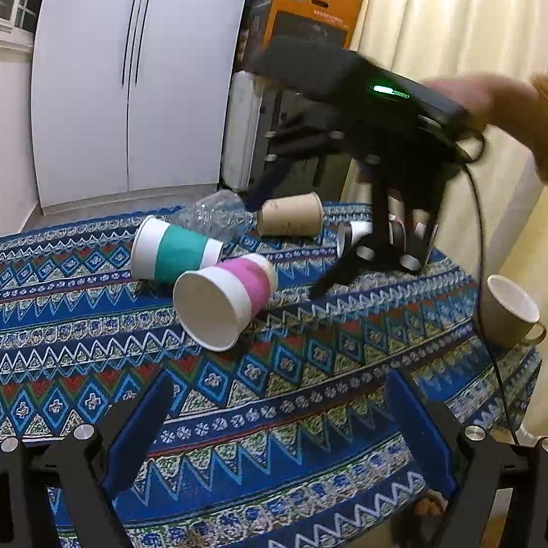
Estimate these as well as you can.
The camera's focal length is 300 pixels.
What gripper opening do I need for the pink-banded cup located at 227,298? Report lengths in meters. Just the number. 0.067
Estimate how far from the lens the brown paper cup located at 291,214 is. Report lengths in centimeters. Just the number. 42.0
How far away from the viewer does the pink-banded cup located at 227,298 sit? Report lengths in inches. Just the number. 9.3
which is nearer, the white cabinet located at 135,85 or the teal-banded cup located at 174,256 teal-banded cup
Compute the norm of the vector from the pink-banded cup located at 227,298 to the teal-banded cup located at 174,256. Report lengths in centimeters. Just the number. 9.8
